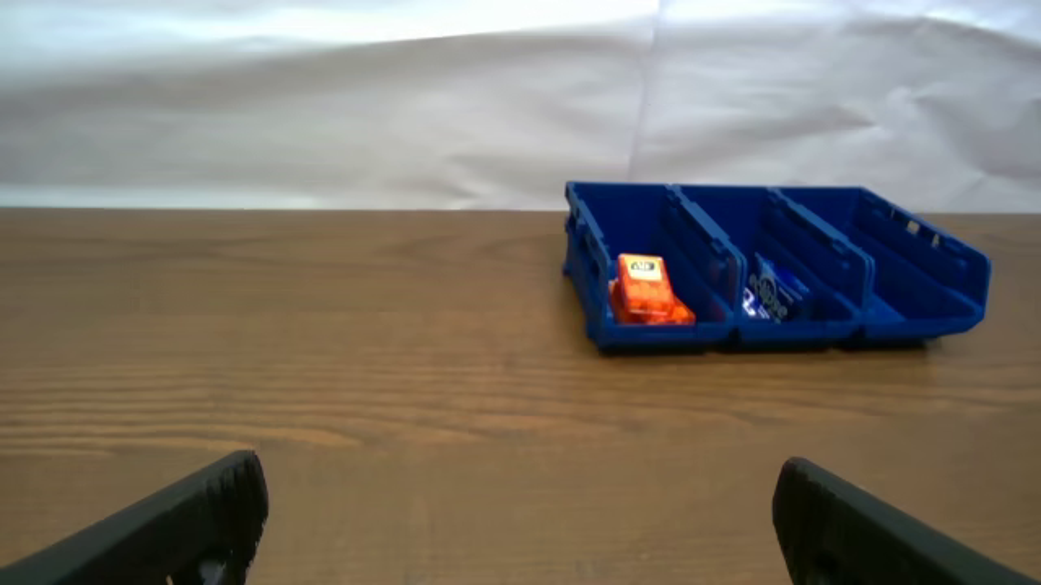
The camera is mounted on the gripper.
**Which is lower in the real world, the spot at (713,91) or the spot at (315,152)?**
the spot at (315,152)

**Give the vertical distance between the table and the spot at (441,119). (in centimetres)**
10.8 centimeters

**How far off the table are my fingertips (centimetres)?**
16.7 centimeters

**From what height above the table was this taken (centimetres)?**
24.9 centimeters

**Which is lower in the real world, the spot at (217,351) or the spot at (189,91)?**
the spot at (217,351)

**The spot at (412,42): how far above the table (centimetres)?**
18.0 centimeters

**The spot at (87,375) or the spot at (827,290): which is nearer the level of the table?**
the spot at (87,375)

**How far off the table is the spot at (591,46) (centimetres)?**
18.5 centimeters

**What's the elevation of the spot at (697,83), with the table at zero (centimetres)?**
15.6 centimeters

